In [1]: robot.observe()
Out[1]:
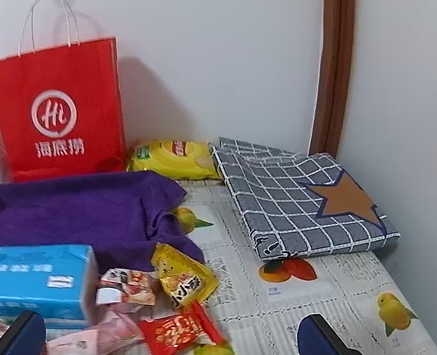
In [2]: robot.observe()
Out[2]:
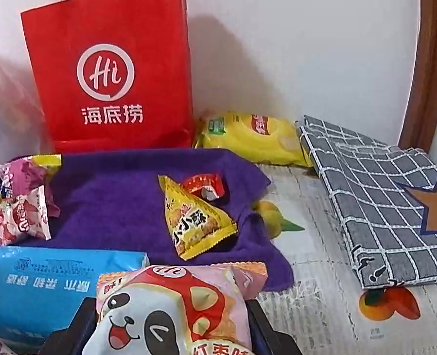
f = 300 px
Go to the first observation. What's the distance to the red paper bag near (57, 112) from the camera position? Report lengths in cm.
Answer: Roughly 45.2 cm.
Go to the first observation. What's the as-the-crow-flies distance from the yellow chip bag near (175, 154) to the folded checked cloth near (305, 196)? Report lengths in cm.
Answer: Roughly 25.9 cm.
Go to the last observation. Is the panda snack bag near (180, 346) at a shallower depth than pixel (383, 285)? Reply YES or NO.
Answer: YES.
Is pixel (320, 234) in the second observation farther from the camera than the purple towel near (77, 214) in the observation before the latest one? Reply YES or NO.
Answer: NO.
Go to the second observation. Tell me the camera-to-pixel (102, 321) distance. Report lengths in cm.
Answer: Roughly 7.4 cm.
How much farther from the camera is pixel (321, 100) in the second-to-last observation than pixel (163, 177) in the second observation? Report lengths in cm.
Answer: 37.6 cm.
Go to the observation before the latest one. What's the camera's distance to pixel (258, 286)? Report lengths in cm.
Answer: Roughly 34.8 cm.
